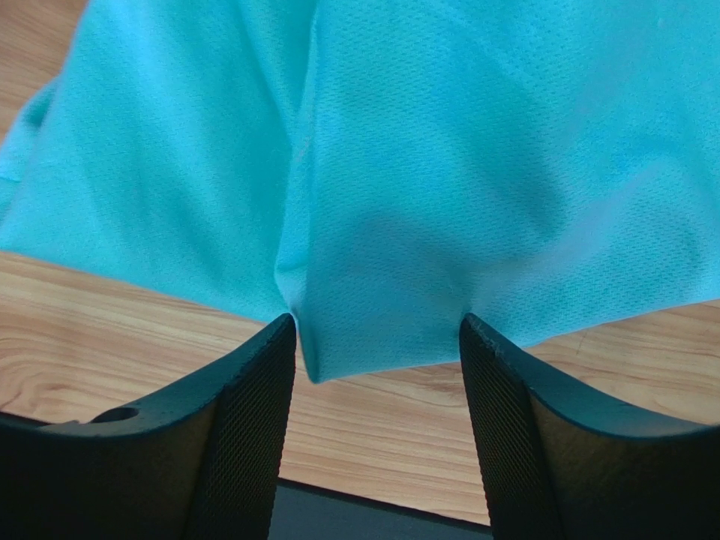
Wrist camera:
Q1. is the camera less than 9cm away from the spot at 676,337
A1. no

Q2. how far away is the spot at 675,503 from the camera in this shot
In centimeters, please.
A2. Somewhere near 4.5cm.

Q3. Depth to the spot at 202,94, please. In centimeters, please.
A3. 15.3cm.

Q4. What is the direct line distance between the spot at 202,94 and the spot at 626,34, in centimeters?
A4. I get 13.1cm.

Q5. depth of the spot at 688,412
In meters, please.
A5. Roughly 0.181m from the viewpoint.

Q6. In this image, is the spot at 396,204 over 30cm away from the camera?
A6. no

